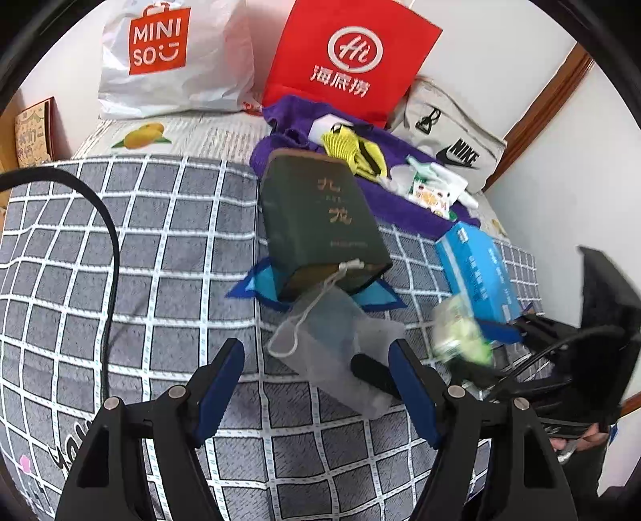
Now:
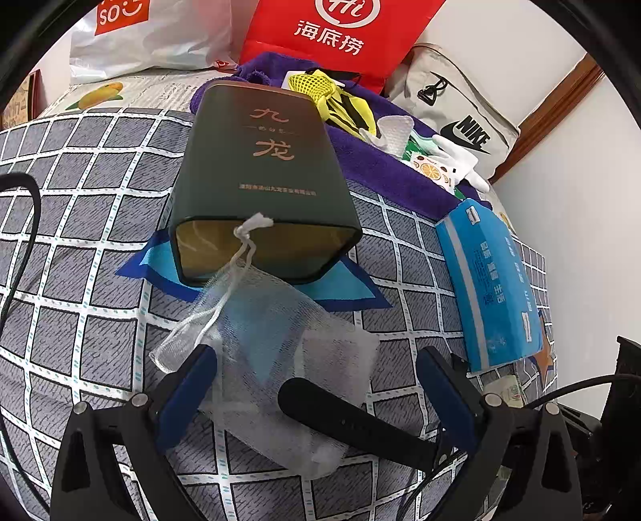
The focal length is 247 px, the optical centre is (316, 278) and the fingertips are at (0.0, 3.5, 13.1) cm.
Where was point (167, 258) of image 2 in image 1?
[265, 284]
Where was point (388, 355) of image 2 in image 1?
[408, 339]
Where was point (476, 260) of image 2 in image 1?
[466, 269]
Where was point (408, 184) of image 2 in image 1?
[414, 216]
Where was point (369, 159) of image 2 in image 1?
[385, 200]
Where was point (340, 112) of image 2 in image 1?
[362, 162]
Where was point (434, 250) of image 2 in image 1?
[435, 262]
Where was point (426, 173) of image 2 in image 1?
[426, 201]
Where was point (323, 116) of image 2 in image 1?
[353, 172]
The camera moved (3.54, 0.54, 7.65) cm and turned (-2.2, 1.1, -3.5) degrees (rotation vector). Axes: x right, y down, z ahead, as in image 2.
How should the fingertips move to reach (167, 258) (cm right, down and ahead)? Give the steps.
Same point in image 1: (265, 284)
Lens distortion: too large to triangulate
Depth by eye ≈ 11.4 cm
Right of the camera ≈ -7.9 cm
Down from the camera ≈ -1.0 cm
From the fingertips = (right, down, depth) - fingertips = (-7.9, -1.0, 11.4) - (0.0, 3.5, 13.1) = (-7.9, -4.5, -1.7) cm
Is that point where the fingertips would close? no
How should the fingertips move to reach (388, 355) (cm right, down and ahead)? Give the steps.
Same point in image 1: (408, 339)
Lens distortion: small
Corrected for the turn = (408, 339) rotated by (2.2, -1.1, 3.5) degrees = (398, 334)
Disparity in y = 334 - 355 = -21 px
Pixels from centre = 334 - 278 = 56 px
Depth = (focal length * move down - pixels from centre * move ahead) / disparity = (247 * 0.54 - 56 * 7.65) / (-21) = (133.38 - 428.4) / (-21) = -295.02 / (-21) = 14.0 cm
Right of the camera ≈ 4.4 cm
Down from the camera ≈ 4.7 cm
From the fingertips = (right, down, depth) - fingertips = (4.4, 4.7, 14.0) - (0.0, 3.5, 13.1) = (4.4, 1.2, 0.9) cm
Is that point where the fingertips would close? maybe
